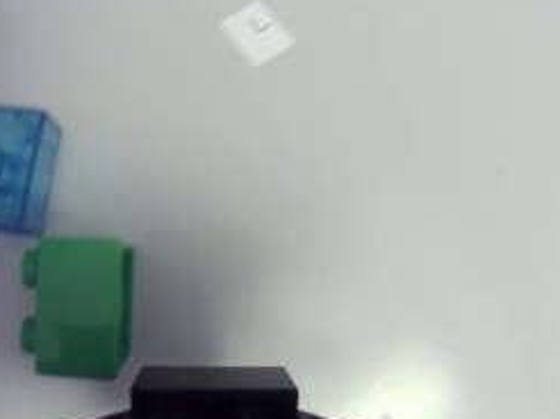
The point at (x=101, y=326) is 3.2 centimetres above the work surface.
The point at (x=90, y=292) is 3.2 centimetres above the work surface.
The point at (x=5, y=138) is 2.1 centimetres above the work surface.
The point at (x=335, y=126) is 0.0 centimetres above the work surface.
